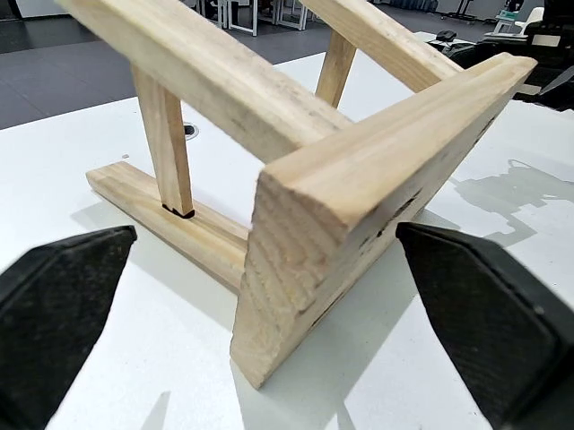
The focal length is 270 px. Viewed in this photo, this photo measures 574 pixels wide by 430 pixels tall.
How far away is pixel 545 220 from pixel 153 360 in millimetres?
383

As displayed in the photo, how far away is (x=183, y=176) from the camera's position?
18.8 cm

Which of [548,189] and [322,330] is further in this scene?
[548,189]

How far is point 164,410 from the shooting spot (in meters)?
0.136

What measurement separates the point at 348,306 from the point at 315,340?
1.42 inches

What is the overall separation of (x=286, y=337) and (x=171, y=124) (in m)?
0.138

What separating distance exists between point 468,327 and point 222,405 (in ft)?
0.415

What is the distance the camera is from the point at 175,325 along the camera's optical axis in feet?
0.547

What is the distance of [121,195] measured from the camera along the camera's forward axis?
0.224 meters

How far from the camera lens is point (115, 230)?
0.088 m

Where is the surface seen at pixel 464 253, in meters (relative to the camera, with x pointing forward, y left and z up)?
(0.065, -0.044, -0.008)

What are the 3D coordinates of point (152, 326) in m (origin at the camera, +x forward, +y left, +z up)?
(0.165, 0.078, -0.063)

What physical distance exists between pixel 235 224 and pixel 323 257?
0.156 metres

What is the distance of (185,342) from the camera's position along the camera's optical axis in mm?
160

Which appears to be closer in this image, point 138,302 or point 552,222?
point 138,302

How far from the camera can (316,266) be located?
7.1 centimetres

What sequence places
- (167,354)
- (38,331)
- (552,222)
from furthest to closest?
(552,222) > (167,354) > (38,331)

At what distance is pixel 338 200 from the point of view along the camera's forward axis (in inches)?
2.40

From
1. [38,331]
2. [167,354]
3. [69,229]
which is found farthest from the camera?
[69,229]

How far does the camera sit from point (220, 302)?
0.594 feet

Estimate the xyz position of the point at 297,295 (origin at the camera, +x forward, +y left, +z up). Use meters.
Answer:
(0.082, -0.005, -0.022)

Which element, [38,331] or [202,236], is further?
[202,236]

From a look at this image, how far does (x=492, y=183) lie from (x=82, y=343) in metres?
0.415
